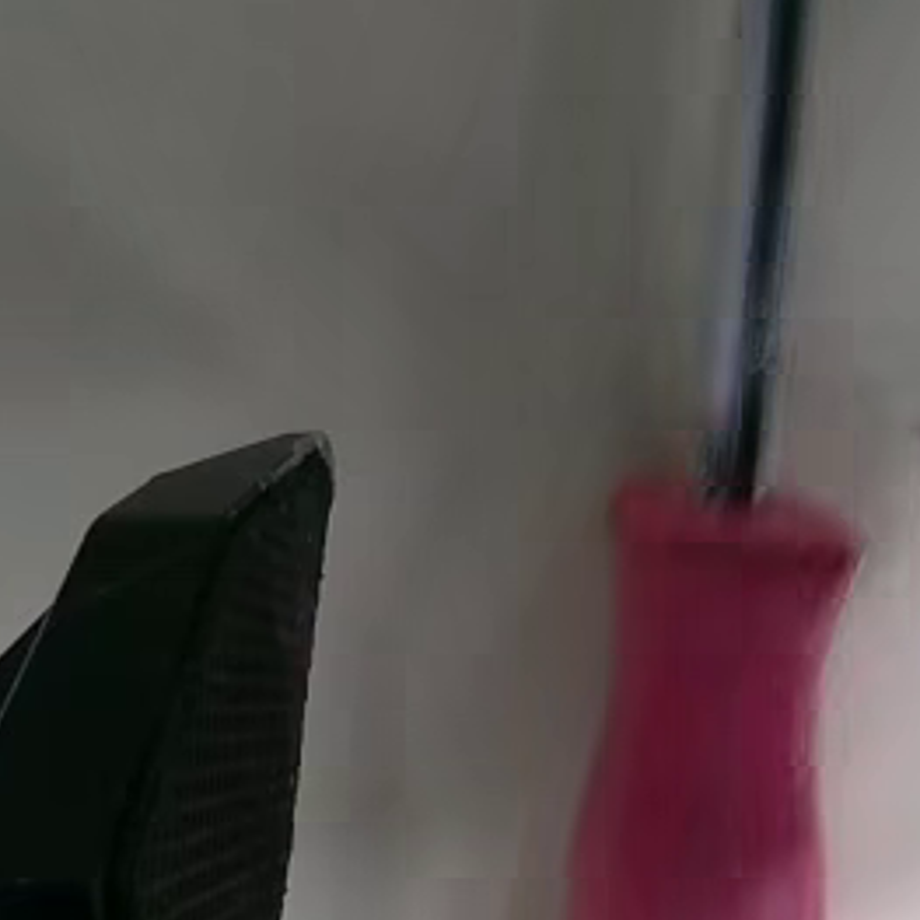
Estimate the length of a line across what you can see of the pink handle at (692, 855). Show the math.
True span ≈ 1.9 cm
Edges: (576, 846), (820, 866)
Span in the image = √((820 − 576)² + (866 − 846)²) = 245 px
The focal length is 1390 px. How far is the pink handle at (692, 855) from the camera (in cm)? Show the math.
Distance = focal length × true span ÷ span in the image = 1390 × 1.9 ÷ 245 = 10.8 cm
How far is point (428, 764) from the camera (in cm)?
10.8
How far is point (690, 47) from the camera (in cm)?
10.3
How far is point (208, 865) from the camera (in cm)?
6.9
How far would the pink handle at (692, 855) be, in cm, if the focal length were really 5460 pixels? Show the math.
Distance = focal length × true span ÷ span in the image = 5460 × 1.9 ÷ 245 = 42.3 cm
